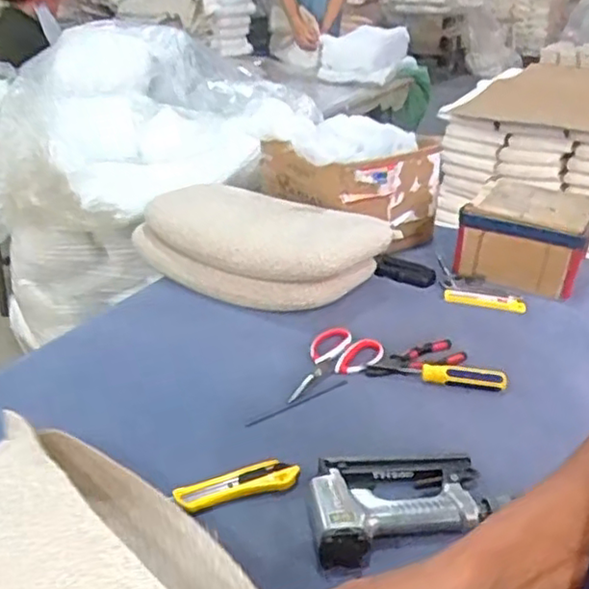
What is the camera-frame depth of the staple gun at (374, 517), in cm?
70.1
